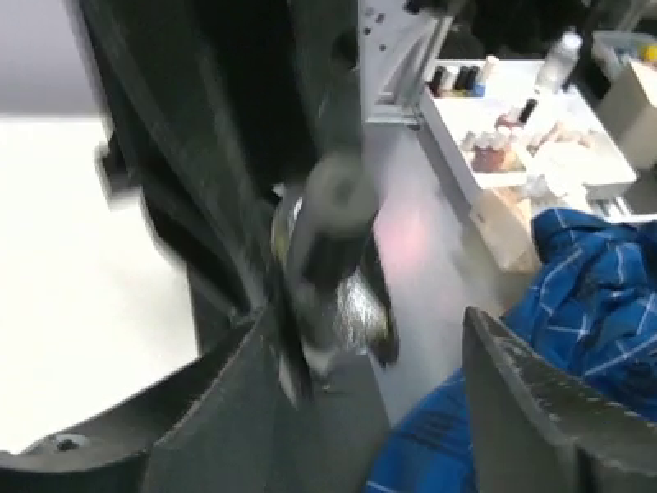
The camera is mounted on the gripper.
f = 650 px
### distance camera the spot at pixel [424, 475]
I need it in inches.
20.4

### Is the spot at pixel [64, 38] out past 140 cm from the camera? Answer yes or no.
No.

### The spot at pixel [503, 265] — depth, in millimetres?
773

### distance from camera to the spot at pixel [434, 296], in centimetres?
73.2

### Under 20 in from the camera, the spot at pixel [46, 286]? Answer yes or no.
No.

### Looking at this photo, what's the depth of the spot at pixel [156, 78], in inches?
6.0

